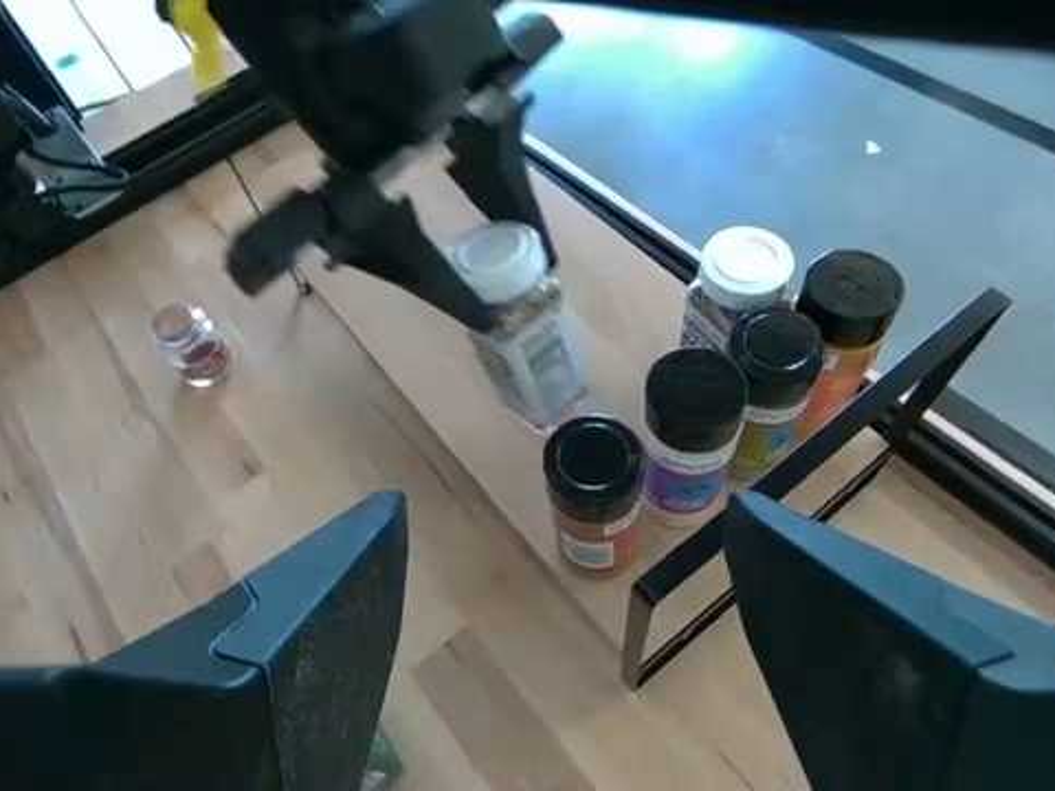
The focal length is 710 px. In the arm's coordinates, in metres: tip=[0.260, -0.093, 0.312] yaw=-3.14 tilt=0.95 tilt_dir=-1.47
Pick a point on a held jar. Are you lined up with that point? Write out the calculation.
Held jar: pixel (524, 330)
Going straight down, the gripper lands at: (605, 770)
Offset right in the picture ≈ -0.023 m
Offset up in the picture ≈ 0.163 m
Picture right, in the arm's axes = (cos(yaw), sin(yaw)) = (cos(-3.14), sin(-3.14)) = (-1.000, -0.002)
Picture up, in the arm's axes = (-sin(yaw), cos(yaw)) = (0.002, -1.000)
Move = offset right × picture right + offset up × picture up = -0.023 × (-1.000, -0.002) + 0.163 × (0.002, -1.000) = (0.023, -0.163) m
Target = tip + move = (0.260, -0.093) + (0.023, -0.163) = (0.283, -0.256) m
Length of the move = √(0.023² + (-0.163)²) = 0.165 m
Lined up (within 0.02 m)? 0.165 ≥ 0.02, so no
